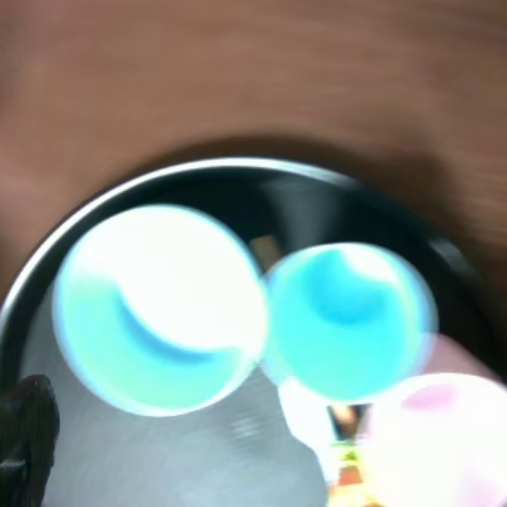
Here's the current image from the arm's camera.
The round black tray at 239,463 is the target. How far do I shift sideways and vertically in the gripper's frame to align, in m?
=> Left 0.044 m, then down 0.204 m
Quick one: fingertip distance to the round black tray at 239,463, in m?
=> Around 0.264 m
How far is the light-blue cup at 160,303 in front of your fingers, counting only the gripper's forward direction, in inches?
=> Around 7.8 in
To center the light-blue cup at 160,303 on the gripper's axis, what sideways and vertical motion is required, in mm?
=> Left 95 mm, then down 101 mm
